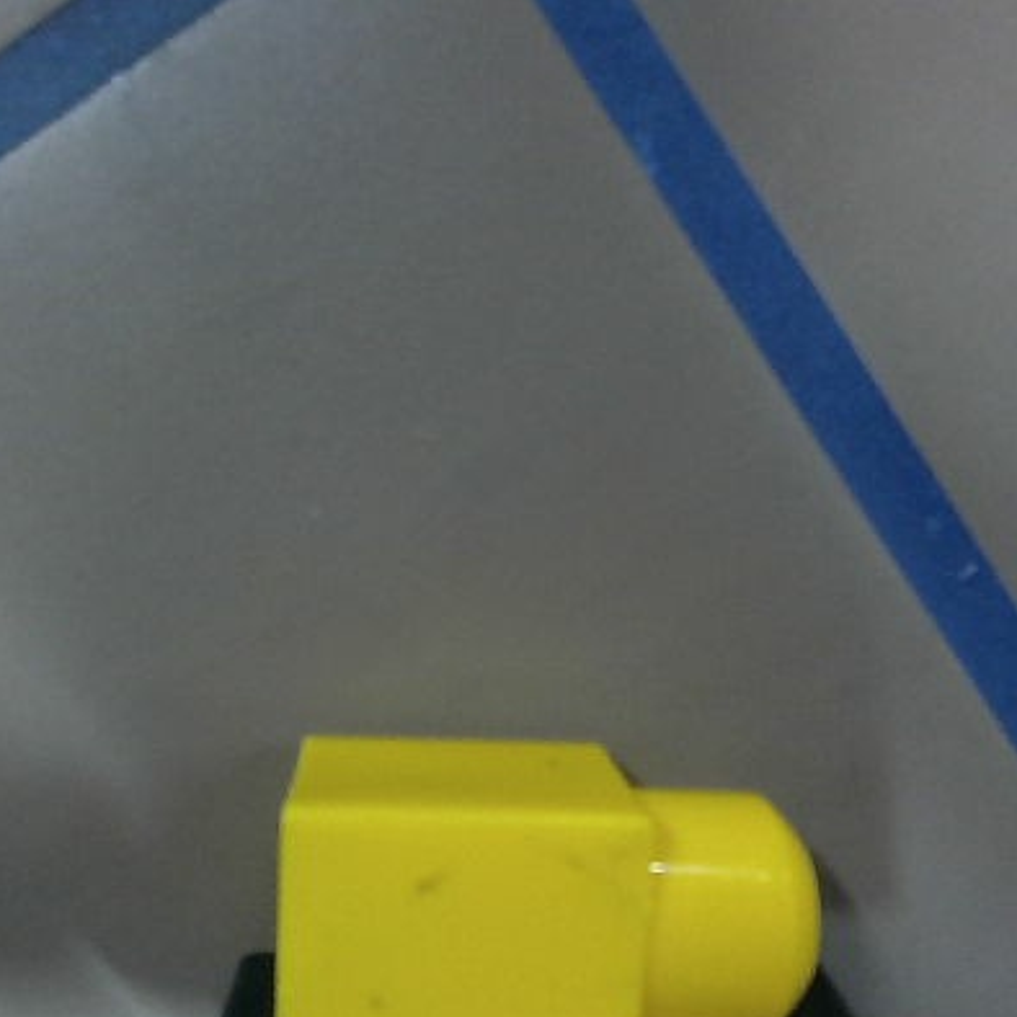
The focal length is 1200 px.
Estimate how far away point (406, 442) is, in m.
0.148
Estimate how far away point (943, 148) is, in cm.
14.8
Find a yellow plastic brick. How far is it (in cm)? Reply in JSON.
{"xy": [458, 966], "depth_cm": 11.6}
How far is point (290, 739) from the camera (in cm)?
15.2
